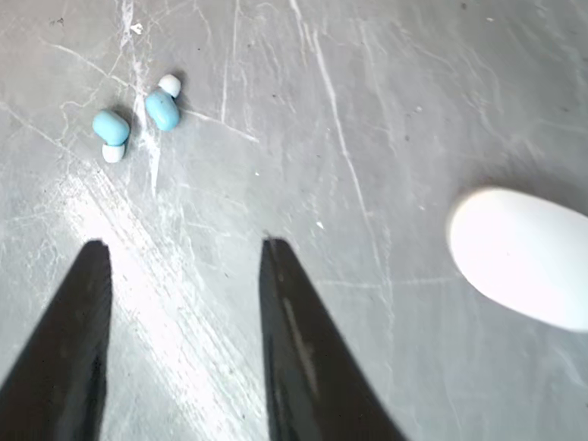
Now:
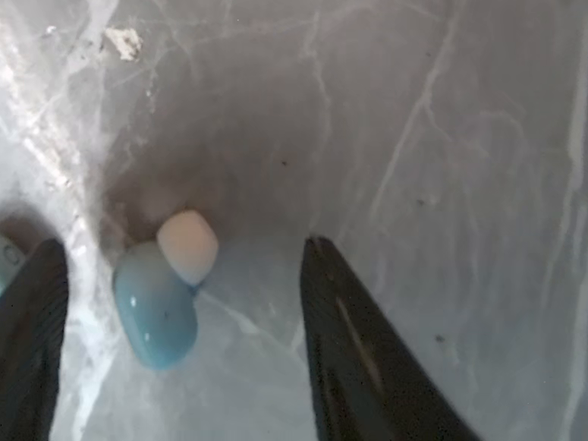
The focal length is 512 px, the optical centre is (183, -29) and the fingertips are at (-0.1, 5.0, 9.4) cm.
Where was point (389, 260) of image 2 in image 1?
[245, 71]
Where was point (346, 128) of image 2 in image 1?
[216, 30]
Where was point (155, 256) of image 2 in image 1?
[160, 91]
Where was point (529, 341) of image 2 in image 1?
[307, 84]
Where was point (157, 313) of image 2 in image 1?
[160, 103]
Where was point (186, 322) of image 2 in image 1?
[176, 111]
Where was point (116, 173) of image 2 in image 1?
[144, 74]
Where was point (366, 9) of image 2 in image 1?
out of view
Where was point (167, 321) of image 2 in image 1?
[164, 105]
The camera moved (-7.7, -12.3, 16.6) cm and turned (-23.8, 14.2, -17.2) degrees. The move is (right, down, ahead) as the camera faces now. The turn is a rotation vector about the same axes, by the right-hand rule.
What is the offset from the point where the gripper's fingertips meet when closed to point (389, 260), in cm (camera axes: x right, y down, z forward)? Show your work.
In image 1: (245, 71)
Lens distortion: small
Without the rotation = (245, 71) rotated by (23.8, -14.2, 17.2) degrees = (117, -148)
Parallax in y = -148 − 260 = -408 px
Pixels from centre = -148 − (-29) = -119 px
Depth = (focal length × move down − pixels from centre × move ahead) ÷ parallax = (512 × (-12.3) − (-119) × 16.6) ÷ (-408) = (-6297.6 − (-1975.4)) ÷ (-408) = -4322.2 ÷ (-408) = 10.6 cm
Right of the camera ≈ 4.3 cm
Down from the camera ≈ 5.6 cm
Offset = (right, down, depth) − fingertips = (4.3, 5.6, 10.6) − (-0.1, 5.0, 9.4) = (4.4, 0.6, 1.2) cm
Is that point where the fingertips would close? maybe
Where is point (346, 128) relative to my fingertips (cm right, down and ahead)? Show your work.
In image 1: (216, 30)
Lens distortion: small
Without the rotation = (216, 30) rotated by (23.8, -14.2, 17.2) degrees = (100, -199)
Parallax in y = -199 − 128 = -327 px
Pixels from centre = -199 − (-29) = -170 px
Depth = (focal length × move down − pixels from centre × move ahead) ÷ parallax = (512 × (-12.3) − (-170) × 16.6) ÷ (-327) = (-6297.6 − (-2822)) ÷ (-327) = -3475.6 ÷ (-327) = 10.6 cm
Right of the camera ≈ 3.4 cm
Down from the camera ≈ 3.0 cm
Offset = (right, down, depth) − fingertips = (3.4, 3.0, 10.6) − (-0.1, 5.0, 9.4) = (3.5, -2.0, 1.2) cm
Is that point where the fingertips would close? no
